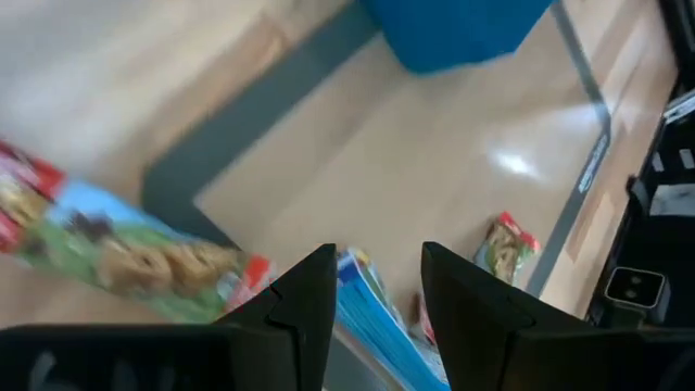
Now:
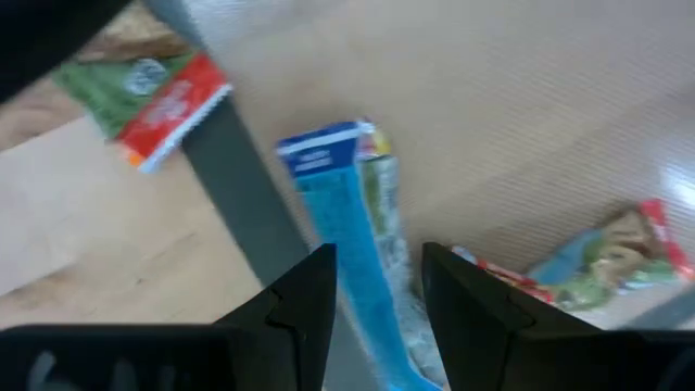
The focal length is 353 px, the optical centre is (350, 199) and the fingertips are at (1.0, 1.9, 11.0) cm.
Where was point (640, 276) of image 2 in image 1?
[518, 260]
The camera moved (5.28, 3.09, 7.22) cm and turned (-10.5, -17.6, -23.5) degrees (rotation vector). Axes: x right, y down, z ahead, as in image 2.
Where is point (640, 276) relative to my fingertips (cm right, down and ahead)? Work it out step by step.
Match in image 1: (518, 260)
Lens distortion: small
Without the rotation = (518, 260) rotated by (10.5, 17.6, 23.5) degrees = (631, 299)
Shift in y = 299 − 276 = 23 px
Pixels from centre = 299 − 199 = 100 px
Depth = (focal length × move down − pixels from centre × move ahead) / shift = (353 × 3.09 − 100 × 7.22) / 23 = (1090.77 − 722) / 23 = 368.77 / 23 = 16.0 cm
Right of the camera ≈ 13.3 cm
Down from the camera ≈ 3.6 cm
Offset = (right, down, depth) − fingertips = (13.3, 3.6, 16.0) − (1.0, 1.9, 11.0) = (12.3, 1.7, 5.0) cm
Between the fingers? no
